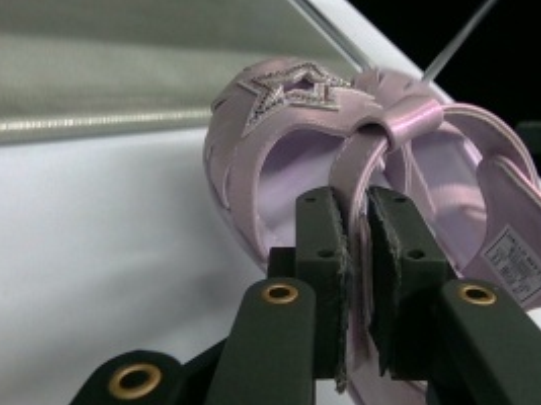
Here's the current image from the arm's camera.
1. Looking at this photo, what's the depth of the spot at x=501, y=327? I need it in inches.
2.3 in
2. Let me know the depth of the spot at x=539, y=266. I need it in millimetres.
136 mm
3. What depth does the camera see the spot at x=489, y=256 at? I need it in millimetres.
159 mm
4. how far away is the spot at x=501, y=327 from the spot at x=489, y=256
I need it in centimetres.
11.2 cm
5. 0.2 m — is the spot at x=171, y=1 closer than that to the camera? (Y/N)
N
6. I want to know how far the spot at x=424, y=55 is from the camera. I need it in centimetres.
120.6 cm
